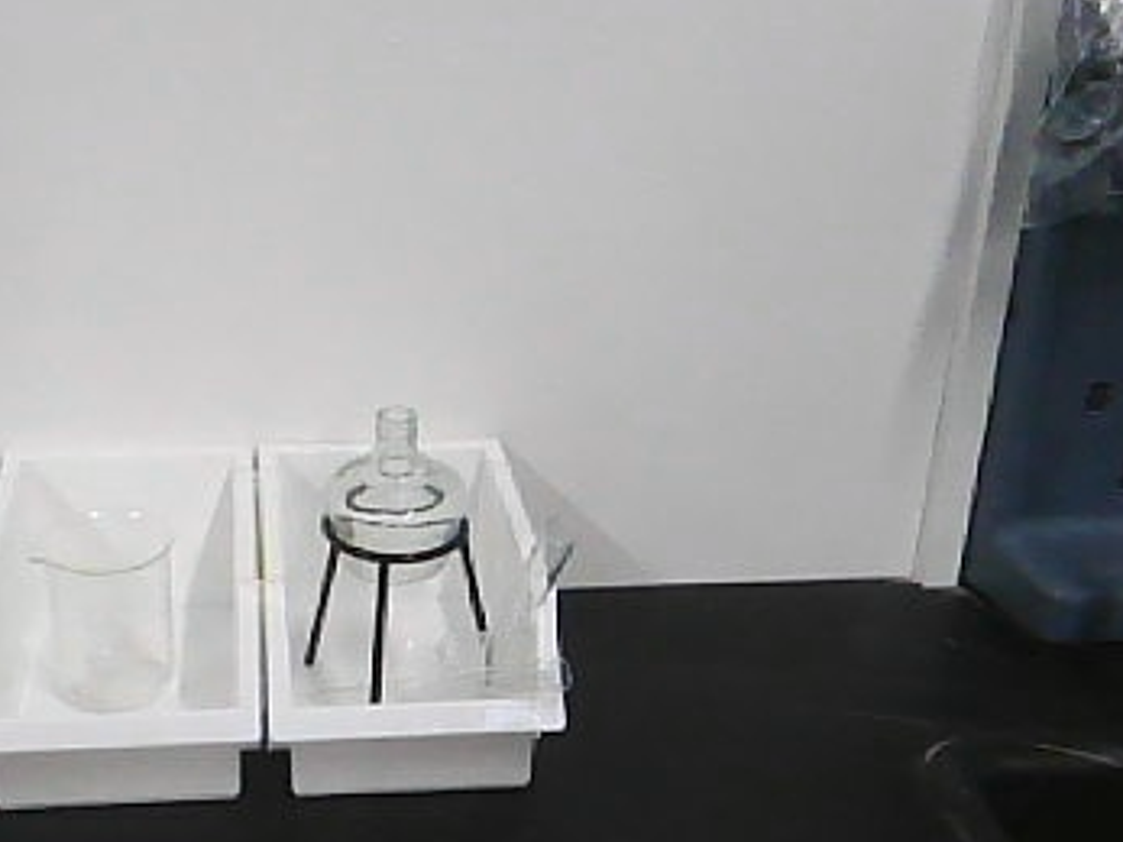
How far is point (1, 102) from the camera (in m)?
0.906
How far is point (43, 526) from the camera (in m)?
0.999
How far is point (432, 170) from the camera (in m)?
0.943
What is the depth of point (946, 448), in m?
1.041
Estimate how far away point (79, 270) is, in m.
0.948
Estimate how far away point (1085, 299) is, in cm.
98.4
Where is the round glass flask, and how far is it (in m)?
(393, 516), 0.875 m
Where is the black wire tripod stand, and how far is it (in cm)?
(383, 561), 86.7 cm
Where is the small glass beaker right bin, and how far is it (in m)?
(522, 659), 0.840 m
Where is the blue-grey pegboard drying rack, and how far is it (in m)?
(1108, 510), 1.049 m
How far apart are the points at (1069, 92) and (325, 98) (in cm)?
41.4
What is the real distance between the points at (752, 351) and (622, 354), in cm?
8.2
